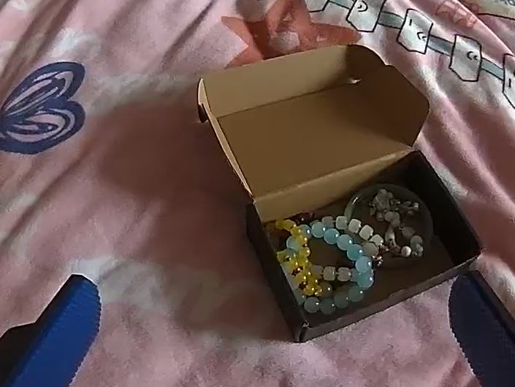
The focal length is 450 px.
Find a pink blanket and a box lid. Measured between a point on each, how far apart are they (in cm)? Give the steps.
Pink blanket: at (12, 138), depth ≈ 37.5 cm
Box lid: at (309, 115), depth ≈ 38.6 cm
Offset in the image plane ≈ 27.8 cm
Depth offset = 38.6 - 37.5 = 1.1 cm
Straight-line distance = √(offset in the image plane² + depth offset²) = √(27.8² + 1.1²) = 27.8 cm
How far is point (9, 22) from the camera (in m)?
0.472
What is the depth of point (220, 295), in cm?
31.1
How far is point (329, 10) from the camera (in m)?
0.478
